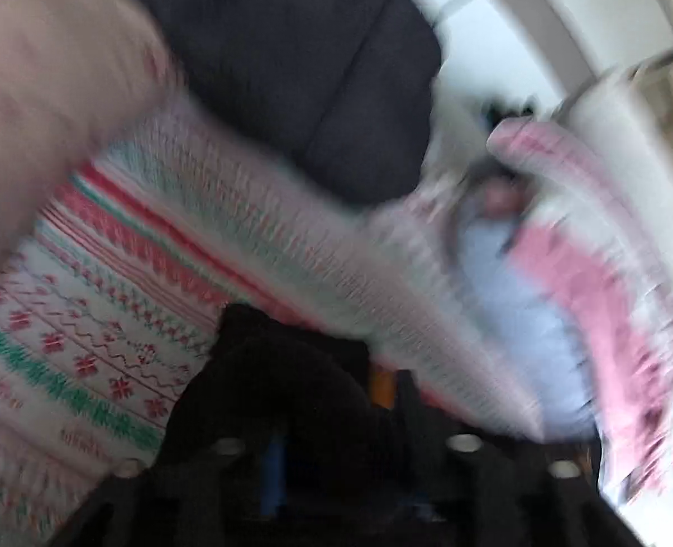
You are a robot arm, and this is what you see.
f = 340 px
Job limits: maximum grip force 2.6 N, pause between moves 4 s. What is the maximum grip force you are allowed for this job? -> The maximum grip force is 2.6 N.
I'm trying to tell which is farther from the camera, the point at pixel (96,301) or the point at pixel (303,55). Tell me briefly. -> The point at pixel (303,55), it's more distant.
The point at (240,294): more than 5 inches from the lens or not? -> Yes
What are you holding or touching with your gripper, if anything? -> Unclear; possibly some black fabric
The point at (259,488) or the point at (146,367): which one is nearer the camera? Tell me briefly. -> The closer one is the point at (259,488).
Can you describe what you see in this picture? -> A blurry, tilted view shows a white fabric with red and green patterned stripes, dark items above and below it, and pink and pale blue cloth off to the right.
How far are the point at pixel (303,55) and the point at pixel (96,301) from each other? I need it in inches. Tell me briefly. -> I'd say 10.9 inches.
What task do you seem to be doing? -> Possibly handling or tidying fabric items
